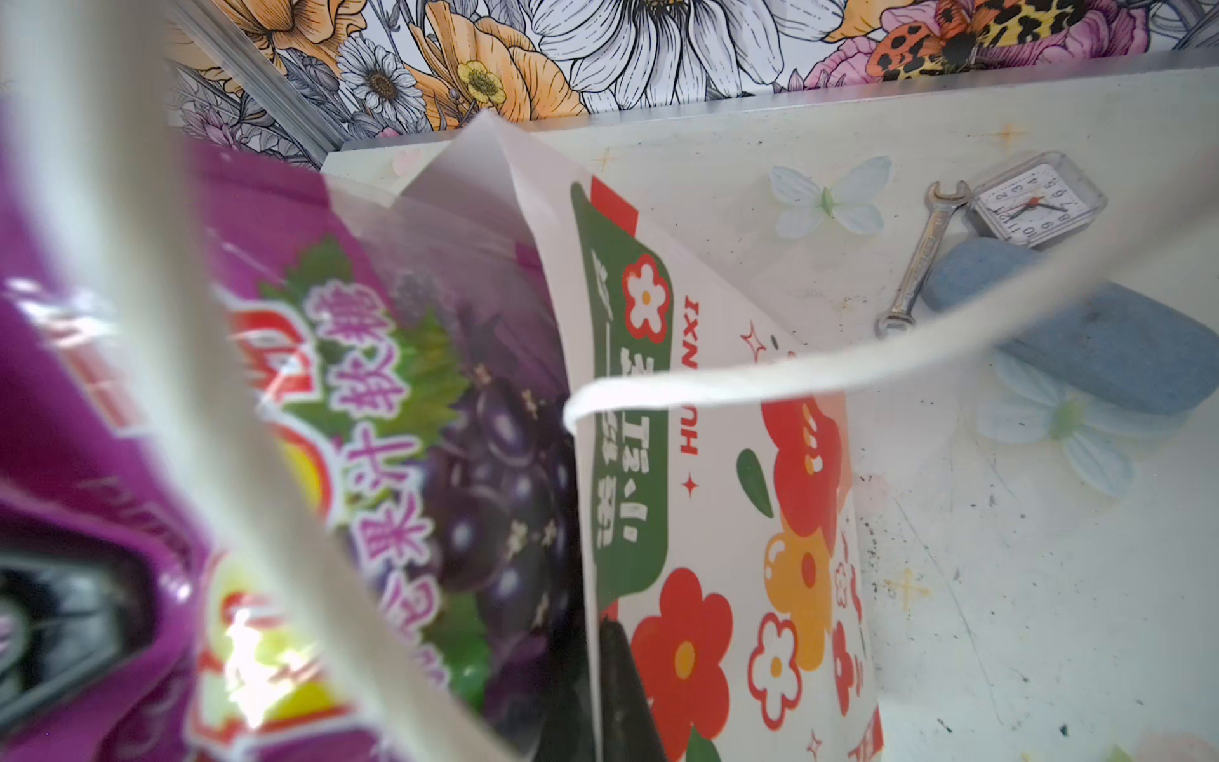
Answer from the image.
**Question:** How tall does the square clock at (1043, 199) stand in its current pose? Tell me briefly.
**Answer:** In this pose, the height of the square clock at (1043, 199) is 0.032 m.

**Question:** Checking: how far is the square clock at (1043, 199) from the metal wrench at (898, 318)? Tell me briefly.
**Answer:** distance from the square clock at (1043, 199) to the metal wrench at (898, 318) is roughly 0.121 m

